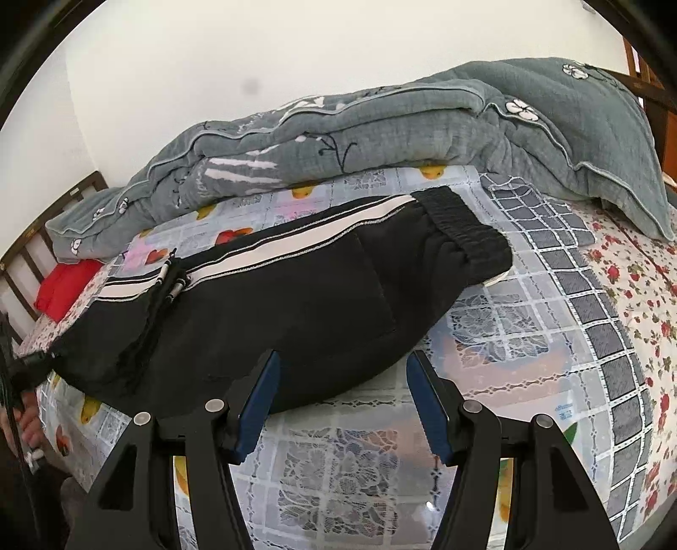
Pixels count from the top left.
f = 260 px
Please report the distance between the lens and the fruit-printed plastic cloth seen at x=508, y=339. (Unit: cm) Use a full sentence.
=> Looking through the camera, the fruit-printed plastic cloth seen at x=508, y=339 is about 17.6 cm away.
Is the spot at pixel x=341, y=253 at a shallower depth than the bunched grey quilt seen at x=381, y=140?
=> Yes
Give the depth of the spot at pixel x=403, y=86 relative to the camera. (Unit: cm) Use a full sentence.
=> The spot at pixel x=403, y=86 has a depth from the camera of 36.3 cm.
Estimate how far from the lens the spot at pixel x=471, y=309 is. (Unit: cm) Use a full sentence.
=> The distance between the lens and the spot at pixel x=471, y=309 is 21.1 cm.
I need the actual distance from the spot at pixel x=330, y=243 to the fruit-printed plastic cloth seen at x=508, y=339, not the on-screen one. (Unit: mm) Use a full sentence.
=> The estimated distance from the fruit-printed plastic cloth seen at x=508, y=339 to the spot at pixel x=330, y=243 is 219 mm.
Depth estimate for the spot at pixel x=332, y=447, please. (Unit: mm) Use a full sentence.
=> From where the picture was taken, the spot at pixel x=332, y=447 is about 153 mm away.
